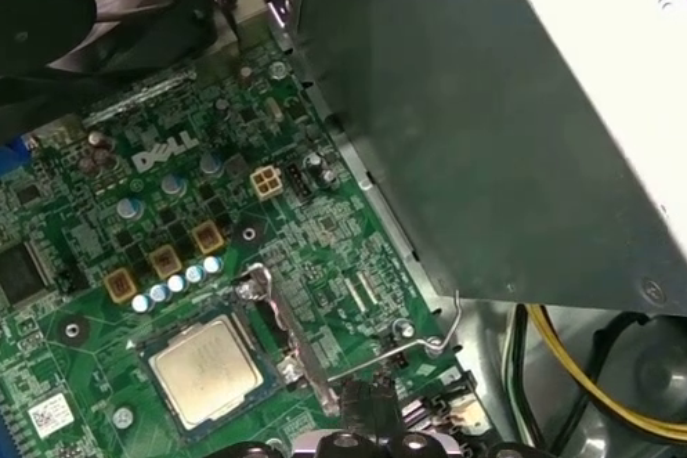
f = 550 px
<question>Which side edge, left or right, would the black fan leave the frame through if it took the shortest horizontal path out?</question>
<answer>Left.</answer>
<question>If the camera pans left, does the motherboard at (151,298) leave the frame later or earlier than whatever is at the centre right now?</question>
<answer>Later.</answer>
